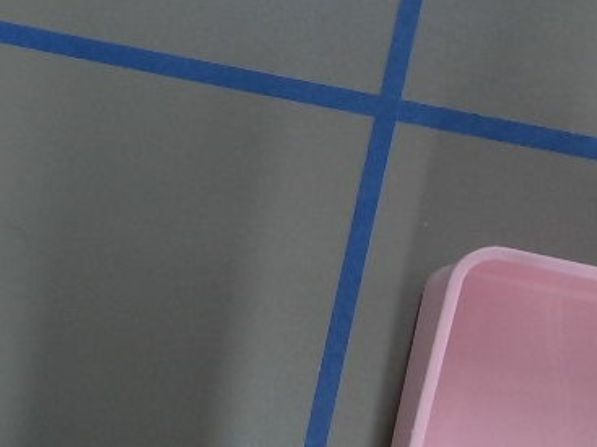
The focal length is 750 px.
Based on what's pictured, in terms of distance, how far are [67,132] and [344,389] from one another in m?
0.177

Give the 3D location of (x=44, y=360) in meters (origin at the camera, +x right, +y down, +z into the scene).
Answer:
(-0.120, 0.065, 0.350)

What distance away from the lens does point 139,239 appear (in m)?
0.350

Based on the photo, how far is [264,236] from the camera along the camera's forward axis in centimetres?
35.0

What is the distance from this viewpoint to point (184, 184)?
350 mm

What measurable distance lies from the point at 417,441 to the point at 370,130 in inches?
6.06

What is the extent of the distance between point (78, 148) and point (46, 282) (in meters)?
0.065

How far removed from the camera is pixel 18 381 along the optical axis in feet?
1.150

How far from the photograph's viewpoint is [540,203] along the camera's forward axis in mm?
348

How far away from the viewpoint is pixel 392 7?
13.77 inches

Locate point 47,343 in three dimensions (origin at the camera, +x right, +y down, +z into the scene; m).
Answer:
(-0.119, 0.057, 0.350)

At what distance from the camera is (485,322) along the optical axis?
1.131ft

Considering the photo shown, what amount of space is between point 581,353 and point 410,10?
0.571ft

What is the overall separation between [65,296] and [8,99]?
9.7 centimetres

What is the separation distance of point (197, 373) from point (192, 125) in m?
0.116

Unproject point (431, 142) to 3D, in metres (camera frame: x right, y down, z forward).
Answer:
(0.061, -0.037, 0.349)

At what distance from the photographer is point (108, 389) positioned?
0.350 metres

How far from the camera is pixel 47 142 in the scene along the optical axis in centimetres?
35.1
